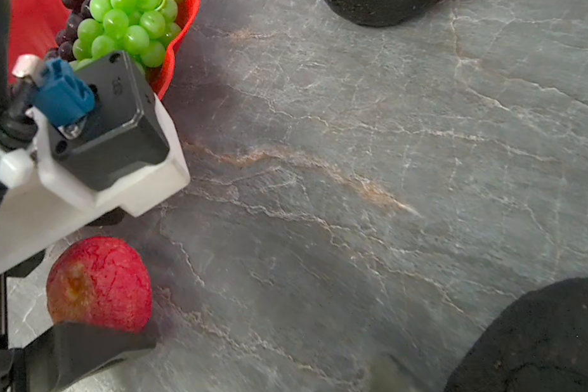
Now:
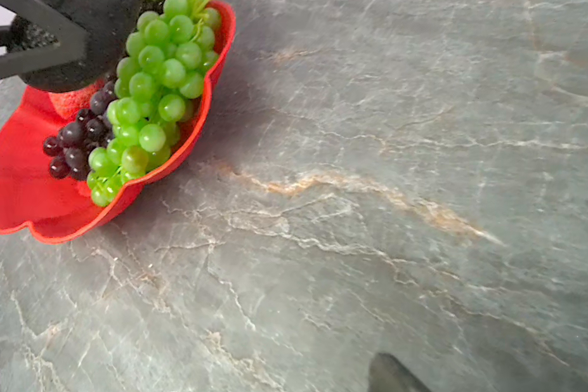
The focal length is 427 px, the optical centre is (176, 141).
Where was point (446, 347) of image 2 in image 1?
[370, 299]
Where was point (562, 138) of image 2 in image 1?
[471, 131]
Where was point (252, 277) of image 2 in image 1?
[202, 239]
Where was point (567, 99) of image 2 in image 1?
[477, 99]
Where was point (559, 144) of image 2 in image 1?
[469, 136]
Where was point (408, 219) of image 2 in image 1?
[345, 191]
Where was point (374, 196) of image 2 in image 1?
[316, 170]
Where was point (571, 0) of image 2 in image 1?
[486, 17]
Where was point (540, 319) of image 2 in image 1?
[444, 276]
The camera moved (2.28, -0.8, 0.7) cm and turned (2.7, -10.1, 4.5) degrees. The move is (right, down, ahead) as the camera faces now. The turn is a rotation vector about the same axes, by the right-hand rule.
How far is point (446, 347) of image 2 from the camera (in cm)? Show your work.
Match in image 1: (370, 299)
Lens distortion: small, but non-square pixels can throw off triangulation
Depth by eye: about 17.8 cm
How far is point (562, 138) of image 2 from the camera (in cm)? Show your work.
Match in image 1: (471, 131)
Lens distortion: small
Corrected for the turn = (471, 131) rotated by (-2.7, 10.1, -4.5) degrees = (597, 121)
Parallax in x = 597 - 562 = 35 px
Pixels from centre = 597 - 176 = 421 px
Depth = (focal length * move right - pixels from centre * move ahead) / parallax = (427 * 2.28 - 421 * 0.7) / 35 = (973.56 - 294.7) / 35 = 678.86 / 35 = 19.4 cm
